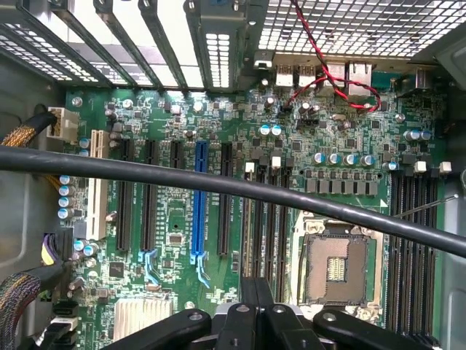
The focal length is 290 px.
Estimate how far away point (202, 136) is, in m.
0.240
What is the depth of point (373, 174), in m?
0.241
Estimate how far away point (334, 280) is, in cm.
23.9
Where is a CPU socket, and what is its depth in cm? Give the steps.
Pixel: (337, 268)
Edges: (291, 264), (383, 270)
Apparent size = √((383 - 291)² + (270 - 264)²) = 92 px
Real size ≈ 7.9 cm
Depth = focal length × real size / apparent size = 290 × 7.9 / 92 = 24.9 cm
